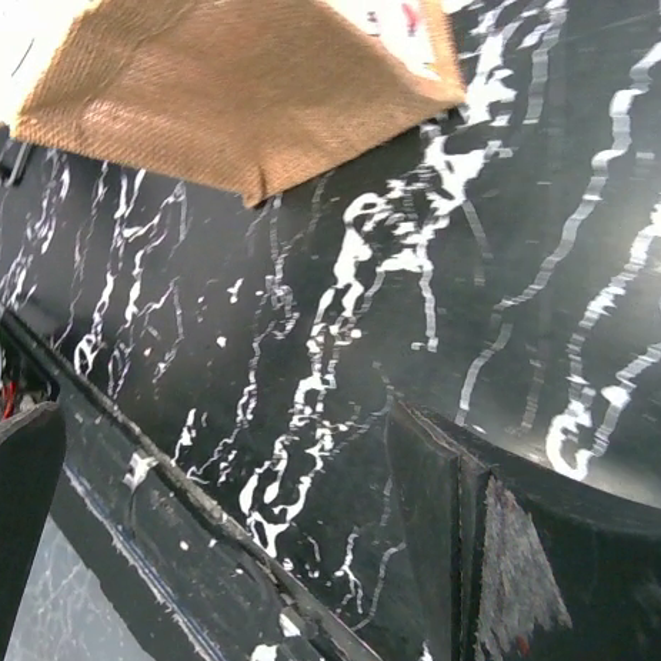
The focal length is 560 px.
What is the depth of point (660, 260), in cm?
21.5
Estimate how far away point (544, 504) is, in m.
0.08
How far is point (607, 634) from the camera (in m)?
0.06
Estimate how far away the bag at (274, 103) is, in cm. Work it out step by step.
Actual size ~ 19.3 cm
Edges: (22, 103), (457, 103)
Size in the image = 457 - 22 = 435 px
Distance from the camera = focal length * actual size / size in the image = 560 * 19.3 / 435 = 24.8 cm
